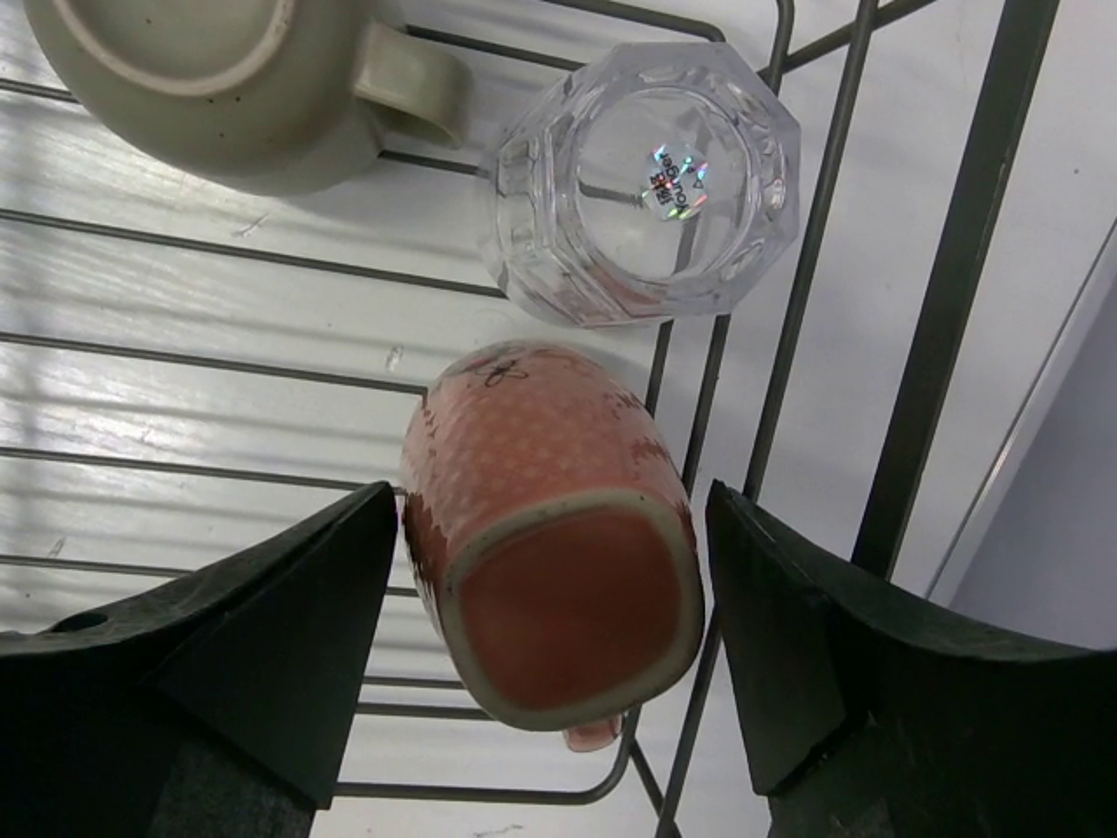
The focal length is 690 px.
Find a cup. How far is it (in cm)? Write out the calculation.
Position in the image: (269, 96)
Opposite edges: (77, 97), (466, 97)
Span in pixels = 466 - 77 = 389 px
True span ≈ 7.0 cm
Distance from the camera = focal length · true span / span in pixels = 690 · 7.0 / 389 = 12.4 cm
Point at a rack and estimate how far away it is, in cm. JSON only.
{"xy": [1018, 51], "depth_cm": 10.3}
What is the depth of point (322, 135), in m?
0.14
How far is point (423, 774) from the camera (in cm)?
24.8
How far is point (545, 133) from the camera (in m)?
0.12
